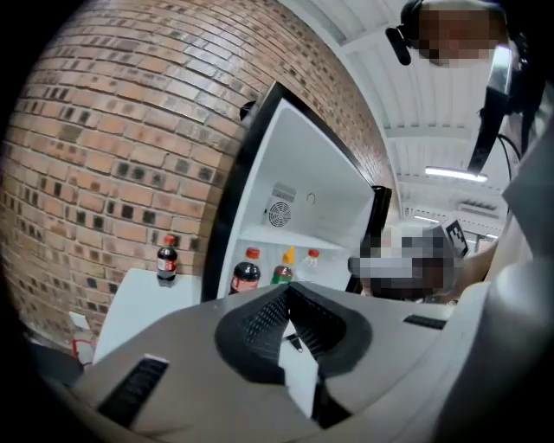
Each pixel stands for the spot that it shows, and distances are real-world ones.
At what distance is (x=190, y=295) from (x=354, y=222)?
0.554 m

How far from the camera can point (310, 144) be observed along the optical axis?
220 mm

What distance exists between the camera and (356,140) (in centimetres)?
91.0

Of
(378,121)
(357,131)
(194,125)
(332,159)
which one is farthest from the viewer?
(378,121)

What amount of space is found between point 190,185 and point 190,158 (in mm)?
86

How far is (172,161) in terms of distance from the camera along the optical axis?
304mm

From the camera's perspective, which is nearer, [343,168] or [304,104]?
[304,104]

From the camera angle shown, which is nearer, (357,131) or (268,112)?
(268,112)

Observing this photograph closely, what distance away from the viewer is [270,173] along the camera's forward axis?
37.0 cm

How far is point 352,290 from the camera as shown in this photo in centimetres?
35.1

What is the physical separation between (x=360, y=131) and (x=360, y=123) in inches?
3.24

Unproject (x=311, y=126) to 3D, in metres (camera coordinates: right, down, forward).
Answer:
(0.039, -0.141, 0.176)

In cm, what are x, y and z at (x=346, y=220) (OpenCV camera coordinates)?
(20.3, 0.9, 41.4)

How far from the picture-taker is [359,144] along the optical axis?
95.7cm

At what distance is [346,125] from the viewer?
0.791 m

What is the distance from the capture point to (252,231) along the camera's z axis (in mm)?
255

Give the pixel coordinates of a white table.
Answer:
[131, 304]

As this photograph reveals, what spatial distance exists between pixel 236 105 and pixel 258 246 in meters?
0.510
